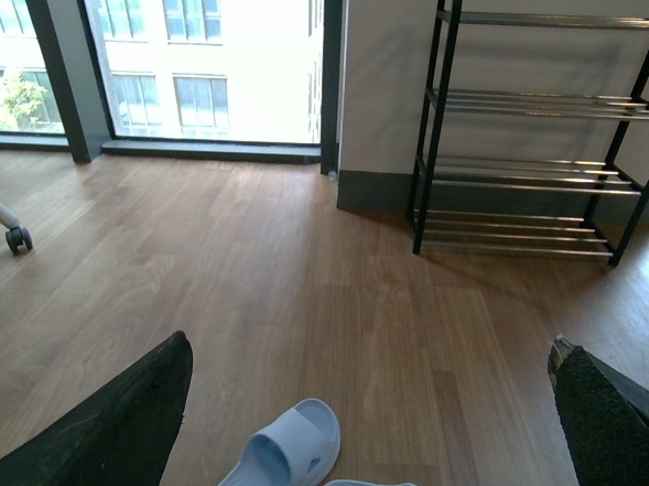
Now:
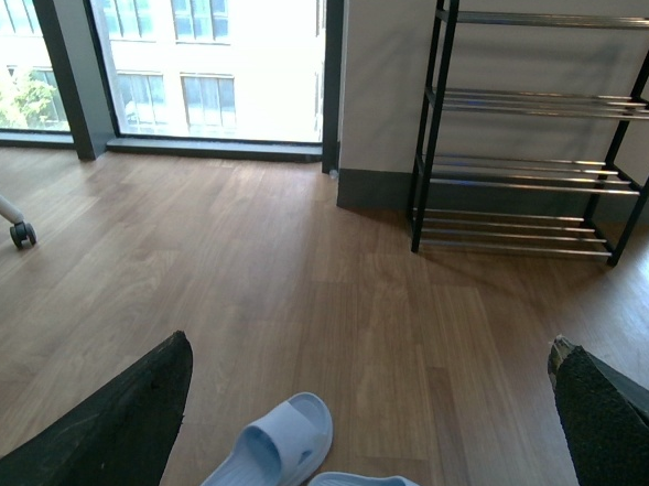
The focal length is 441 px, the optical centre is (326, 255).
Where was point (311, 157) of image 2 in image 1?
[309, 158]
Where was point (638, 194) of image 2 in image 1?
[639, 194]
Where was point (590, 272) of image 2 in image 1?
[591, 273]
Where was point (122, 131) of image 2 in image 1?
[118, 133]
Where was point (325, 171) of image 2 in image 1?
[324, 172]
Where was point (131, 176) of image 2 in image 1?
[128, 179]
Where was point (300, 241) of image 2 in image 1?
[300, 244]
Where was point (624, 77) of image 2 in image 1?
[624, 77]
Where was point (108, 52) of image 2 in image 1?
[103, 53]
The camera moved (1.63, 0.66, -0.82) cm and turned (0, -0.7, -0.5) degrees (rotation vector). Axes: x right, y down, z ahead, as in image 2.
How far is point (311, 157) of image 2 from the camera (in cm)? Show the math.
Same point in image 1: (309, 158)
Lens distortion: small
Corrected for the turn = (309, 158) rotated by (0, 0.7, 0.5) degrees = (315, 158)
Parallax in x = 315 - 311 = 4 px, too small to triangulate
Depth ≈ 159.2 cm
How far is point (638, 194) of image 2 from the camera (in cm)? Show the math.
Same point in image 1: (639, 194)
Lens distortion: small
Corrected for the turn = (639, 194) rotated by (0, 0.7, 0.5) degrees = (648, 196)
Parallax in x = 648 - 638 = 10 px
Pixels from centre = 648 - 326 = 322 px
Depth = (focal length * move right - pixels from centre * move ahead) / parallax = (441 * 1.63 - 322 * (-0.82)) / 10 = (718.83 - (-264.04)) / 10 = 982.87 / 10 = 98.3 cm
